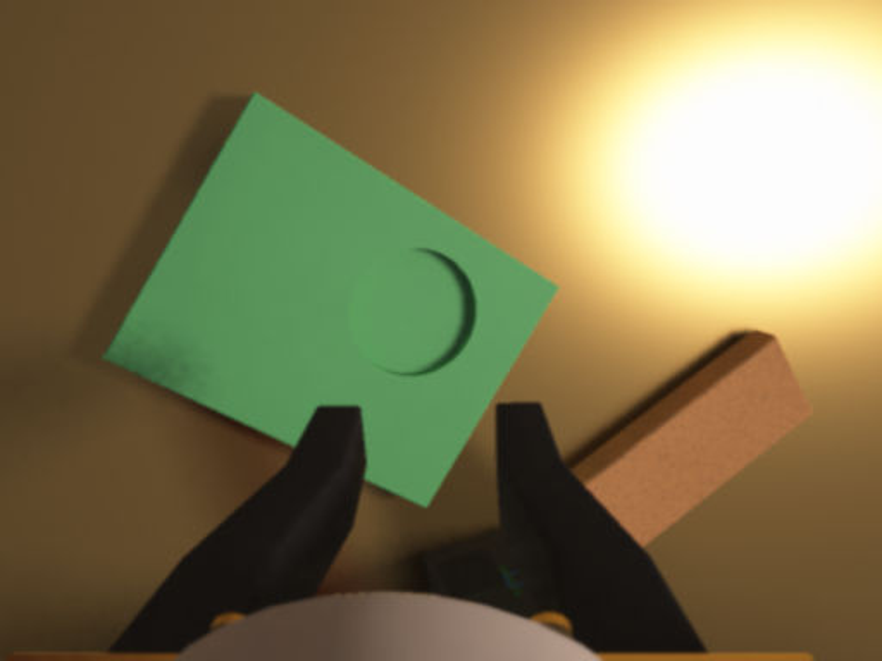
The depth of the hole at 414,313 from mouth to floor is 4 millimeters.
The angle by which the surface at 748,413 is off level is 0°.
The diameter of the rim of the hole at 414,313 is 41 millimeters.
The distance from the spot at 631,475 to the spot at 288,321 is 136 millimeters.
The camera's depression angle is 70°.
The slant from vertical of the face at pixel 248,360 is 90°.
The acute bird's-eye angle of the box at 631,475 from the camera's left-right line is 33°.
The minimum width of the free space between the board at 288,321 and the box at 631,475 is 44 millimeters.
